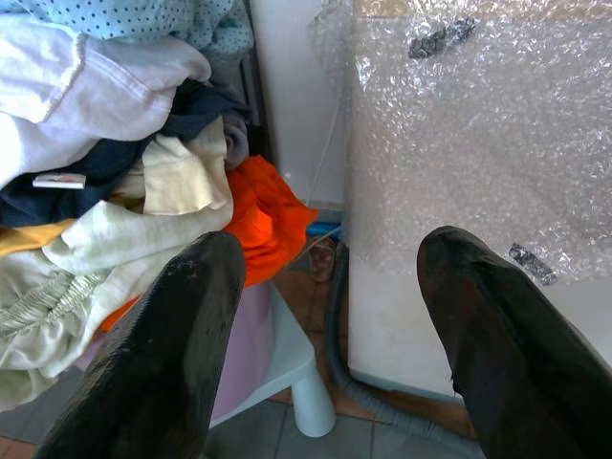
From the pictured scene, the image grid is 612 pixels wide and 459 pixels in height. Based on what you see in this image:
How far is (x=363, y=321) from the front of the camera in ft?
2.256

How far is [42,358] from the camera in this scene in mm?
291

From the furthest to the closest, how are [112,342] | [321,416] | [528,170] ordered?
[321,416] → [528,170] → [112,342]

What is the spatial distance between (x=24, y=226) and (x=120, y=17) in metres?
0.167

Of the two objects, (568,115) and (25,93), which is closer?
(25,93)

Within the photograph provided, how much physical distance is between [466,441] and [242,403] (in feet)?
1.642

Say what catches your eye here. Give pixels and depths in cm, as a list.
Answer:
- grey hose [355, 383]: 85.3 cm

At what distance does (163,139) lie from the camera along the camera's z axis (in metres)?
0.303

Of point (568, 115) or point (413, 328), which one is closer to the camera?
point (568, 115)

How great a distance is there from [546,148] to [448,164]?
0.083 metres

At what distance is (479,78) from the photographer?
329 mm

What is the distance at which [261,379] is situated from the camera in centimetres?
60.0

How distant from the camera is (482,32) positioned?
31.2 centimetres

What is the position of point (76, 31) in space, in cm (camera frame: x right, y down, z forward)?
(-15.0, -12.9, 25.2)

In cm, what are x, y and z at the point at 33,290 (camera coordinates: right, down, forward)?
(-21.0, 4.7, 29.7)

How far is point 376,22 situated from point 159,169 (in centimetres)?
22.5

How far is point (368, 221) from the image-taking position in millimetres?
473

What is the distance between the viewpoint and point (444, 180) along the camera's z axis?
1.262 ft
